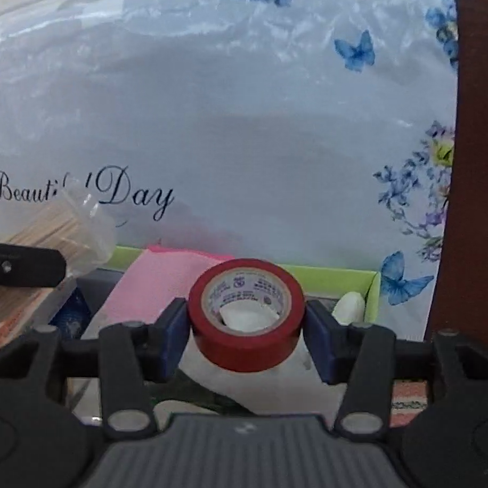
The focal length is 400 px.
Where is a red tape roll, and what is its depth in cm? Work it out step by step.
Position in the image: (257, 280)
Edges: (189, 315), (303, 315)
Span in the image = 303 − 189 = 114 px
Physical span ≈ 3.7 cm
Distance = focal length × physical span / span in the image = 400 × 3.7 / 114 = 13.0 cm
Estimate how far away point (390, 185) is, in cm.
19.3
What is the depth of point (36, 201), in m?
0.27
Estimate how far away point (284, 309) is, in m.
0.13
